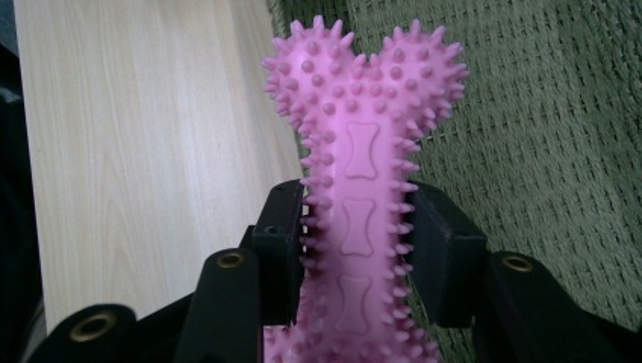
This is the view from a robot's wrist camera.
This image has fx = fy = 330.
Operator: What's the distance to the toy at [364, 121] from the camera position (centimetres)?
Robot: 7.8 centimeters.
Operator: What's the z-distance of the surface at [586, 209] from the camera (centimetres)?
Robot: 25.7 centimeters.
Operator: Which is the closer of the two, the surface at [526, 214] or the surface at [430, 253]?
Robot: The surface at [430, 253].
